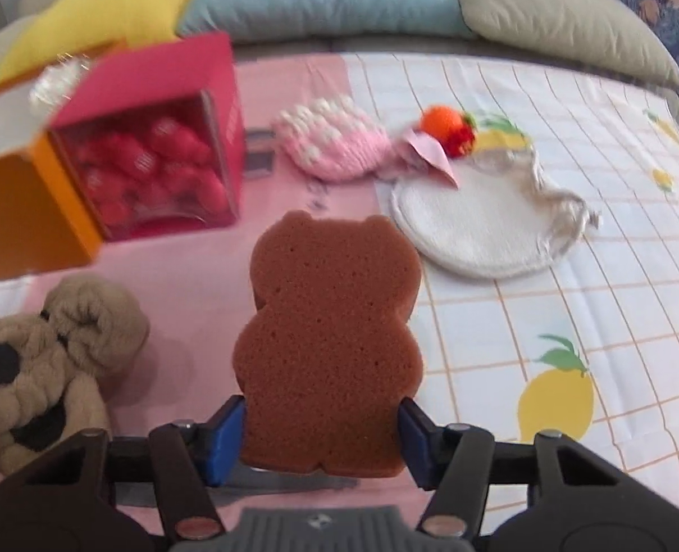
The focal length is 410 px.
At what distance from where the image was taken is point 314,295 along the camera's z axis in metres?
0.150

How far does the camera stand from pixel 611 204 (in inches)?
13.11

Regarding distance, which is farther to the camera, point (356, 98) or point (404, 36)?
point (404, 36)

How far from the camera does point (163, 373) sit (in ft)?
0.778

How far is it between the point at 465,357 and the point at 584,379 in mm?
82

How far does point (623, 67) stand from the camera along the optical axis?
1.702 feet

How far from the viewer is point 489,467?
0.074m

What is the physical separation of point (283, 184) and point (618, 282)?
281 mm

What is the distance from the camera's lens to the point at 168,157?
263 mm

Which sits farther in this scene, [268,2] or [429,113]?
[268,2]

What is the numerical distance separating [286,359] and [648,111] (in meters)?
0.652

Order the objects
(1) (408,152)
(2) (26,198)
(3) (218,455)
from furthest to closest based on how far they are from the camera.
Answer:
(1) (408,152), (2) (26,198), (3) (218,455)

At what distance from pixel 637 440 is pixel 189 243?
0.340m

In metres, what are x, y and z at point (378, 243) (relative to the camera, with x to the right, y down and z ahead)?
(0.015, -0.012, 0.160)

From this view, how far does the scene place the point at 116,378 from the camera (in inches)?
9.22

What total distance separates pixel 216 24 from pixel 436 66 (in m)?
0.307

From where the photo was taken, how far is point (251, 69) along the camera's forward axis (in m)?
0.488

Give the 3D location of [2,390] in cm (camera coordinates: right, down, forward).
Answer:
(-14.2, 4.5, 13.1)

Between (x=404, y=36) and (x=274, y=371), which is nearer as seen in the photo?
(x=274, y=371)

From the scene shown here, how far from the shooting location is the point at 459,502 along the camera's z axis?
62 millimetres

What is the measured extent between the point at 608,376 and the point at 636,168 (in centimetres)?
28.0

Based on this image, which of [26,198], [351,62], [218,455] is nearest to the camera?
[218,455]

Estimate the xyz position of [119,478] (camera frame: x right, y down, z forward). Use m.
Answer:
(-0.048, 0.044, 0.076)
